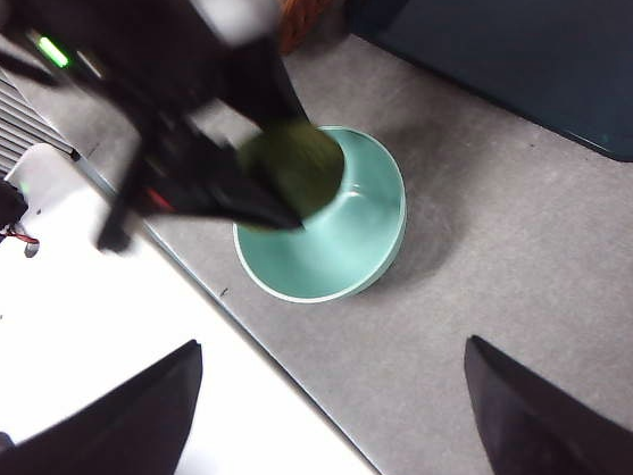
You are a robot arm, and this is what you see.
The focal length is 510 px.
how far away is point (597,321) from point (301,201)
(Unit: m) 0.188 meters
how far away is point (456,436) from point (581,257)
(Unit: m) 0.132 meters
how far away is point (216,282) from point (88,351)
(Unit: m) 0.130 meters
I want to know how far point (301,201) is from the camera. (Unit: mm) 247 millimeters
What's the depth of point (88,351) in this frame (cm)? 43.8 centimeters
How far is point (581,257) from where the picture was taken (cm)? 30.7 centimeters
